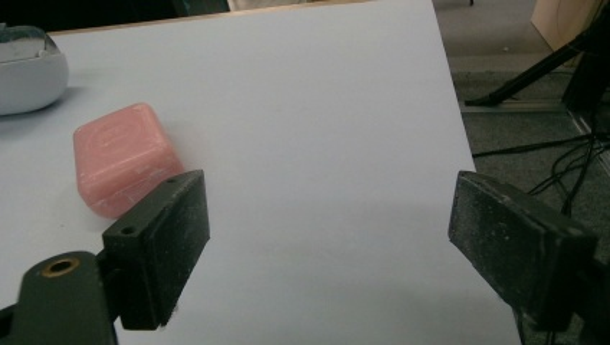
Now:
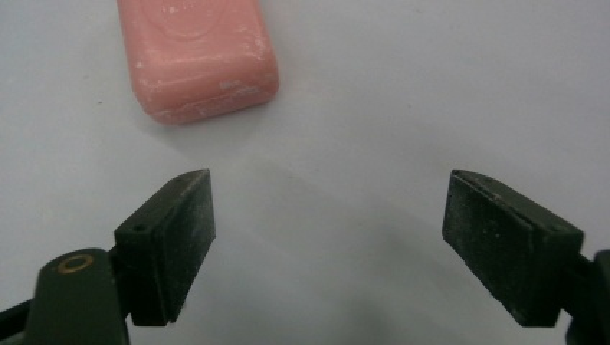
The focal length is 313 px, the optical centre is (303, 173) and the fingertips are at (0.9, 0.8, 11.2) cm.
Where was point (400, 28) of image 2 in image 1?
[268, 122]
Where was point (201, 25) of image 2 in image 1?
[123, 145]
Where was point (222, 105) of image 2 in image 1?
[143, 189]
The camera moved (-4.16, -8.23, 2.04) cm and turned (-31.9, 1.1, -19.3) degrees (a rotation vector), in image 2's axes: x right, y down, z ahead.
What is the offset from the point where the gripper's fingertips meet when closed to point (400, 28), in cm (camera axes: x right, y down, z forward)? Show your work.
In image 1: (268, 122)
Lens distortion: small
Corrected for the turn = (268, 122) rotated by (31.9, -1.1, 19.3) degrees = (311, -112)
Parallax in y = -112 - 28 = -140 px
Pixels from centre = -112 - 173 = -285 px
Depth = (focal length * move down - pixels from centre * move ahead) / parallax = (313 * (-8.23) - (-285) * 2.04) / (-140) = (-2575.99 - (-581.4)) / (-140) = -1994.59 / (-140) = 14.2 cm
Right of the camera = (x - centre x) * depth / focal length = (400 - 303) * 14.2 / 313 = 4.4 cm
Down from the camera = (y - centre y) * depth / focal length = (28 - 173) * 14.2 / 313 = -6.6 cm
From the fingertips = (right, down, depth) - fingertips = (4.4, -6.6, 14.2) - (0.9, 0.8, 11.2) = (3.5, -7.4, 3.0) cm
Is that point where the fingertips would close? no
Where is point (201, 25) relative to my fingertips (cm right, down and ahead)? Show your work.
In image 1: (123, 145)
Lens distortion: small
Corrected for the turn = (123, 145) rotated by (31.9, -1.1, 19.3) degrees = (116, -152)
Parallax in y = -152 - 25 = -177 px
Pixels from centre = -152 - 173 = -325 px
Depth = (focal length * move down - pixels from centre * move ahead) / parallax = (313 * (-8.23) - (-325) * 2.04) / (-177) = (-2575.99 - (-663)) / (-177) = -1912.99 / (-177) = 10.8 cm
Right of the camera = (x - centre x) * depth / focal length = (201 - 303) * 10.8 / 313 = -3.5 cm
Down from the camera = (y - centre y) * depth / focal length = (25 - 173) * 10.8 / 313 = -5.1 cm
From the fingertips = (right, down, depth) - fingertips = (-3.5, -5.1, 10.8) - (0.9, 0.8, 11.2) = (-4.4, -5.9, -0.4) cm
Is that point where the fingertips would close? no
